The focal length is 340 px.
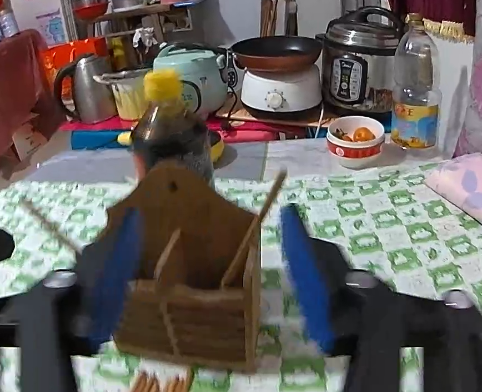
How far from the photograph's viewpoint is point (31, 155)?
74.72 inches

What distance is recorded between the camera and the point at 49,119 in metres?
2.045

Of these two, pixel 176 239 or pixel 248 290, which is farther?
pixel 176 239

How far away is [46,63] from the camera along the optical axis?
5.920ft

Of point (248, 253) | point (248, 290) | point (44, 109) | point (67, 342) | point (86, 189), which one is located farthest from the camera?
point (44, 109)

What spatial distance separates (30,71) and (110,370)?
6.782 feet

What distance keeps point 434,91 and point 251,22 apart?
6.350ft

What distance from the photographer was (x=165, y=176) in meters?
0.279

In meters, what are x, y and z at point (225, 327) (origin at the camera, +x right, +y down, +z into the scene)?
(-0.011, 0.113, 0.276)

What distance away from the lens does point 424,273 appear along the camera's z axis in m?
0.384

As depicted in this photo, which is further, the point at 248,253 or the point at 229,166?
the point at 229,166

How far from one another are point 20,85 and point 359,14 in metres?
1.879

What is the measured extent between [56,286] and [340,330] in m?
0.071

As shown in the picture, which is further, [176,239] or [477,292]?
[477,292]

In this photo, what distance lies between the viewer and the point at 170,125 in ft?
0.940

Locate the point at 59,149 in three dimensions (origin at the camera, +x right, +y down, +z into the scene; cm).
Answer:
(-113.6, -25.4, 192.1)

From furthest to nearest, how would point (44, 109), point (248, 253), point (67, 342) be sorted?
1. point (44, 109)
2. point (248, 253)
3. point (67, 342)

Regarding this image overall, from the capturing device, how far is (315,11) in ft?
6.403

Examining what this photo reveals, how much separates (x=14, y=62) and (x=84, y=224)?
66.27 inches

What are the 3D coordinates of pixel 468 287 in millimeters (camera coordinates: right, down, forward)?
(278, 128, 345)

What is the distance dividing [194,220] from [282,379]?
0.178 m

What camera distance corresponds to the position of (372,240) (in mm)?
457

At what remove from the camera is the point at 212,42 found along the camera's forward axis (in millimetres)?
2311
